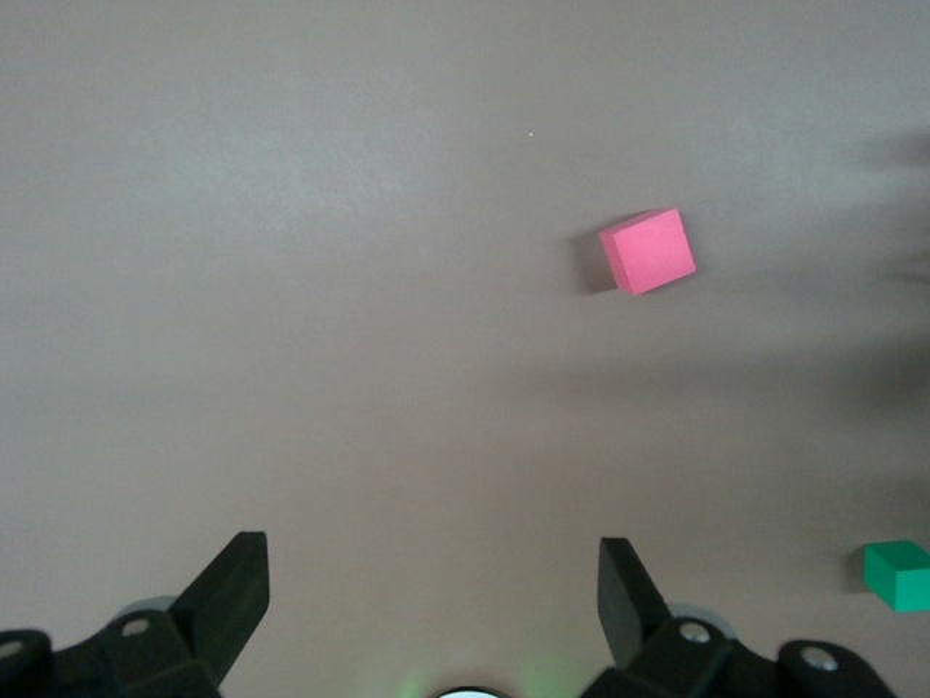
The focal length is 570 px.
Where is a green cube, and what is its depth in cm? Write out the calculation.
Location: (898, 572)
Edge pixels: (895, 541), (895, 611)
Size in pixels = 611 - 541 = 70 px
Real size ≈ 7.3 cm
Distance from the camera = focal length * real size / size in pixels = 570 * 7.3 / 70 = 59.4 cm
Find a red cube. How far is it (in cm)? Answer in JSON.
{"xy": [647, 252], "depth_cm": 49.4}
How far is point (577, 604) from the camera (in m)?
0.65
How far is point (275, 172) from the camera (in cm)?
54.3
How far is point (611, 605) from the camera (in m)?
0.14
